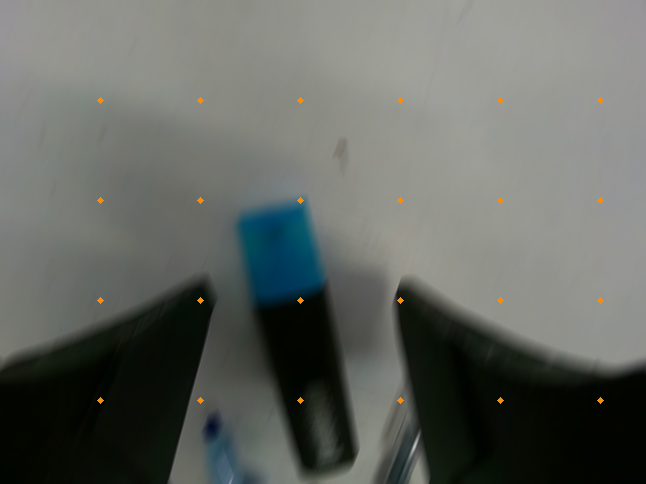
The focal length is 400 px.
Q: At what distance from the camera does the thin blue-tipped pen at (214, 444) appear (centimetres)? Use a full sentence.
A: The thin blue-tipped pen at (214, 444) is at a depth of 14.8 cm.
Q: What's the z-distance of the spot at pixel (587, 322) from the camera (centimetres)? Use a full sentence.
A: From the lens, the spot at pixel (587, 322) is about 17.7 cm away.
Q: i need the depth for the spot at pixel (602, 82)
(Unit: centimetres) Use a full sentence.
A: In camera coordinates, the spot at pixel (602, 82) has a depth of 17.0 cm.
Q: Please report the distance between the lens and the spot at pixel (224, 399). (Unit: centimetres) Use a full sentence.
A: Measured from the camera, the spot at pixel (224, 399) is 15.5 cm away.
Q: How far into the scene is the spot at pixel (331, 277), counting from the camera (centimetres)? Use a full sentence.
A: The spot at pixel (331, 277) lies at roughly 15.8 cm from the camera.
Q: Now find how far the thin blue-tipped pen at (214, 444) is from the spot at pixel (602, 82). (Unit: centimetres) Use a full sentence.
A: The distance of the spot at pixel (602, 82) from the thin blue-tipped pen at (214, 444) is about 21.9 cm.
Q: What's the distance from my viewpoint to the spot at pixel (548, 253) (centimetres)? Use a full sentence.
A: The z-distance from the camera to the spot at pixel (548, 253) is 17.1 cm.
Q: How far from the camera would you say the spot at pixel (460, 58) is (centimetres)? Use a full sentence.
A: In this image, the depth of the spot at pixel (460, 58) is roughly 16.0 cm.
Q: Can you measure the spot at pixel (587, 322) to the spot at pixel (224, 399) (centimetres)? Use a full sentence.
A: Measured in 3D, the distance from the spot at pixel (587, 322) to the spot at pixel (224, 399) is 16.2 cm.
